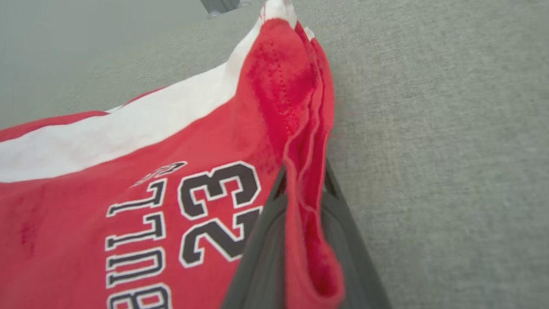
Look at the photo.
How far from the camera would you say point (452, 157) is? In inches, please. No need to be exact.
4 inches
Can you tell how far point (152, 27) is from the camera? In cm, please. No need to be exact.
59 centimetres
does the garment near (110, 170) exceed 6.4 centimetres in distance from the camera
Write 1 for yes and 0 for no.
1
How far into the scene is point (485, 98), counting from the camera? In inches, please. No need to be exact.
4 inches
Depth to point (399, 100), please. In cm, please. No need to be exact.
12 centimetres
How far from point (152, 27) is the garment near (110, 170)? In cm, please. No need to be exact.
55 centimetres
